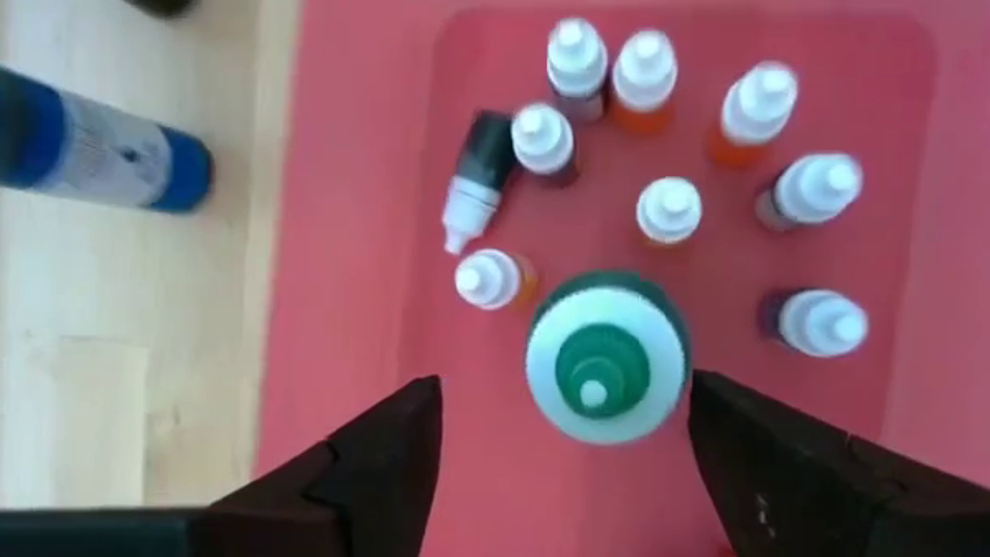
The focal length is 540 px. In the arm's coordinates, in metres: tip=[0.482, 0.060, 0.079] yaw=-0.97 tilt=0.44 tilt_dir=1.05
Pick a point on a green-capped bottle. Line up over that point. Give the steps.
Green-capped bottle: pixel (608, 351)
Where the gripper would land: (561, 388)
Offset right in the picture ≈ 0.010 m
Offset up in the picture ≈ 0.009 m
Picture right, in the arm's axes = (cos(yaw), sin(yaw)) = (cos(-0.97), sin(-0.97)) = (0.565, -0.825)
Picture up, in the arm's axes = (-sin(yaw), cos(yaw)) = (0.825, 0.565)
Move = offset right * picture right + offset up * picture up = 0.010 * (0.565, -0.825) + 0.009 * (0.825, 0.565) = (0.013, -0.003) m
Target = tip + move = (0.482, 0.060) + (0.013, -0.003) = (0.495, 0.057) m
Distance to move = sqrt(0.013^2 + (-0.003)^2) = 0.013 m
Lined up to begin with (within 0.02 m)? 0.013 < 0.02, so yes
